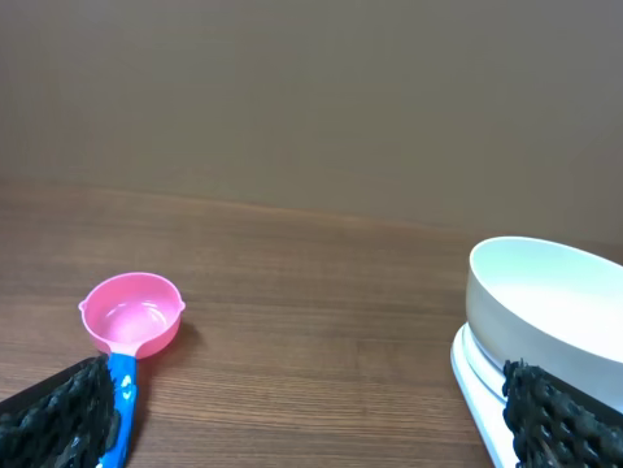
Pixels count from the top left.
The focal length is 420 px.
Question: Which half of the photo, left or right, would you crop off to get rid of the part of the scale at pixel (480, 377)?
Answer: right

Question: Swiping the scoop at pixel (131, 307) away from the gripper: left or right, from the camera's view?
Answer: left

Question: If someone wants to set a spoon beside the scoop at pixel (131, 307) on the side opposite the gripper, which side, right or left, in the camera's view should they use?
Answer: left

